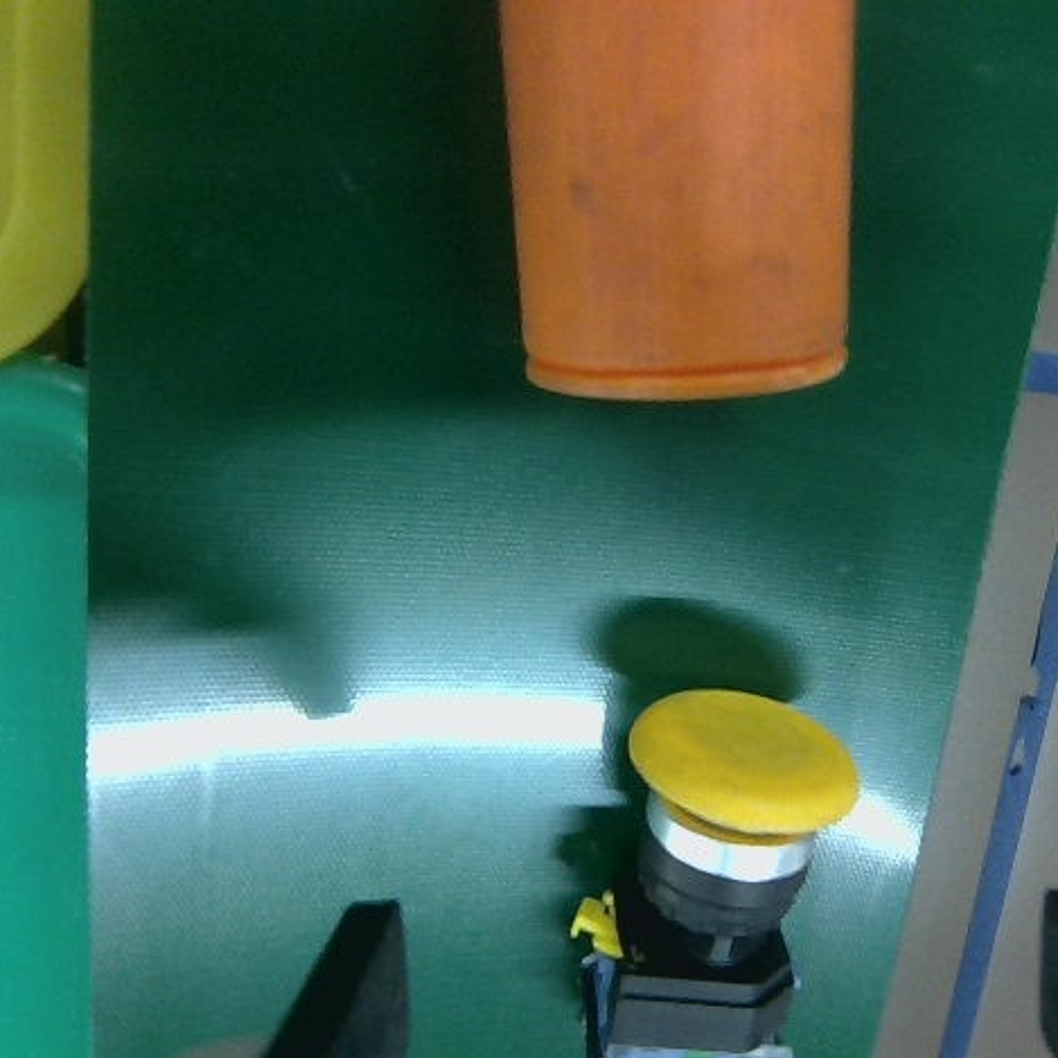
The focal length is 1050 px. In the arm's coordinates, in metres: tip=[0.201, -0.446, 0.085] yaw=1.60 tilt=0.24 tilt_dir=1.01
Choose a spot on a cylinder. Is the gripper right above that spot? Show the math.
Cylinder: at (675, 125)
Where the gripper would land: (692, 870)
Error right in the image: about -0.007 m
Error up in the image: about 0.113 m
Image right, in the arm's axes = (cos(yaw), sin(yaw)) = (cos(1.60), sin(1.60)) = (-0.029, 1.000)
Image up, in the arm's axes = (-sin(yaw), cos(yaw)) = (-1.000, -0.029)
Move = error right * image right + error up * image up = -0.007 * (-0.029, 1.000) + 0.113 * (-1.000, -0.029) = (-0.113, -0.010) m
Target = tip + move = (0.201, -0.446) + (-0.113, -0.010) = (0.088, -0.456) m
Distance to move = sqrt((-0.113)^2 + (-0.010)^2) = 0.113 m
Lined up (within 0.02 m)? 0.113 >= 0.02, so no
